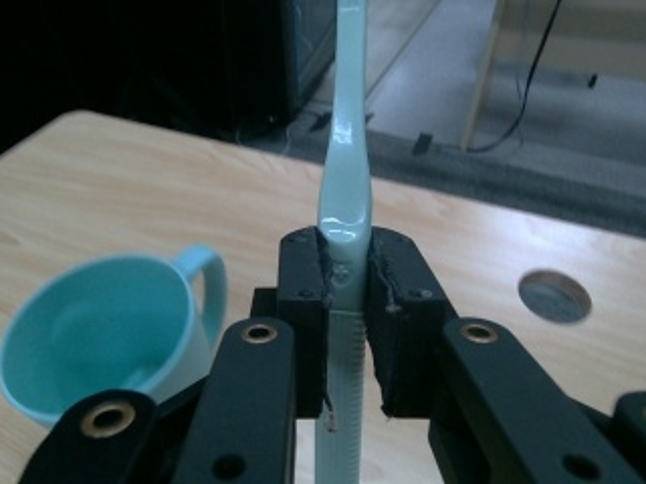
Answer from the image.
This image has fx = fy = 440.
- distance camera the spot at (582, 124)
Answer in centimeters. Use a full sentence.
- Measured from the camera, the spot at (582, 124) is 165.4 centimeters away.
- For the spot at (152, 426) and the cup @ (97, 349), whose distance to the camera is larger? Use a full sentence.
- Out of the spot at (152, 426) and the cup @ (97, 349), the one further from the camera is the cup @ (97, 349).
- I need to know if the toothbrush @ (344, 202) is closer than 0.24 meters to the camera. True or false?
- true
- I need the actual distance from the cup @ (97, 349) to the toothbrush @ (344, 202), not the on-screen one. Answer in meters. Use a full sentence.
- The vector from the cup @ (97, 349) to the toothbrush @ (344, 202) has a length of 0.210 meters.
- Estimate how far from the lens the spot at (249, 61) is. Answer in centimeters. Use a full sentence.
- The range from the camera to the spot at (249, 61) is 137.0 centimeters.
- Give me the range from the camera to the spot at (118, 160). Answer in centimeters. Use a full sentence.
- Relative to the camera, the spot at (118, 160) sits at a depth of 45.4 centimeters.
